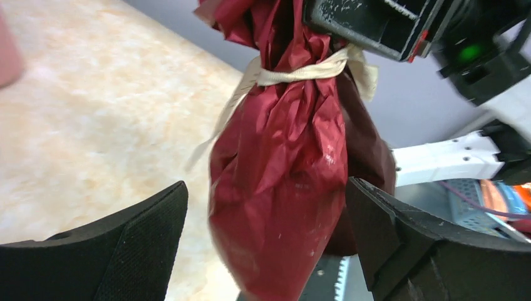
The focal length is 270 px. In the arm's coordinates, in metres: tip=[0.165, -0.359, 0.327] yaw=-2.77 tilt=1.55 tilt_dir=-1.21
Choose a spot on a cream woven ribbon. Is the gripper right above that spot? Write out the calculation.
Cream woven ribbon: at (349, 56)
Going straight down, the gripper lands at: (269, 185)
Offset right in the image ≈ 0.028 m
Offset up in the image ≈ 0.061 m
Image right, in the arm's axes = (cos(yaw), sin(yaw)) = (cos(-2.77), sin(-2.77)) = (-0.932, -0.363)
Image up, in the arm's axes = (-sin(yaw), cos(yaw)) = (0.363, -0.932)
Move = offset right · image right + offset up · image up = 0.028 · (-0.932, -0.363) + 0.061 · (0.363, -0.932) = (-0.004, -0.067) m
Goal = tip + move = (0.165, -0.359) + (-0.004, -0.067) = (0.161, -0.426) m
Length of the move = √((-0.004)² + (-0.067)²) = 0.067 m
Lined up (within 0.02 m)? 0.067 ≥ 0.02, so no
